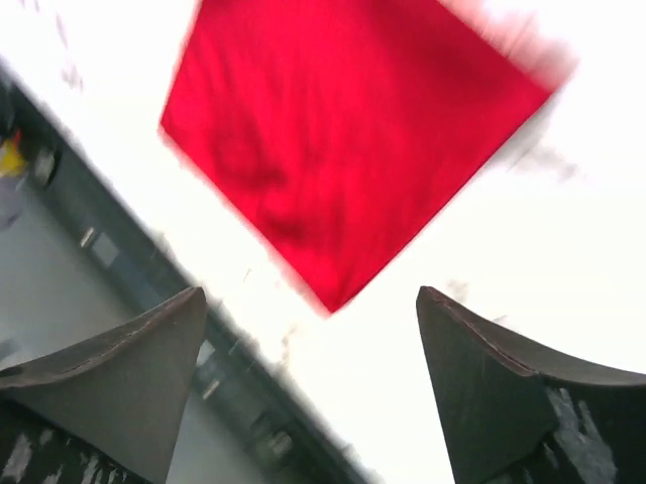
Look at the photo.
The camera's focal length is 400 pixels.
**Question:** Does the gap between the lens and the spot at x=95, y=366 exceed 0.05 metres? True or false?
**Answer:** True.

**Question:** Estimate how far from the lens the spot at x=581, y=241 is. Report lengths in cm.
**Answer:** Approximately 24.0 centimetres.

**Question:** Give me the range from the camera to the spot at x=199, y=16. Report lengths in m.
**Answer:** Approximately 0.322 metres.

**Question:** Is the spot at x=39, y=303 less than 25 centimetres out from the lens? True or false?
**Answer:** False.

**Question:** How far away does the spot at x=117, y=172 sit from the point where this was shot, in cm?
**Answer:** Approximately 43.0 centimetres.

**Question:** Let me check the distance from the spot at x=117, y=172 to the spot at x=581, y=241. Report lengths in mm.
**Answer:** Approximately 435 millimetres.

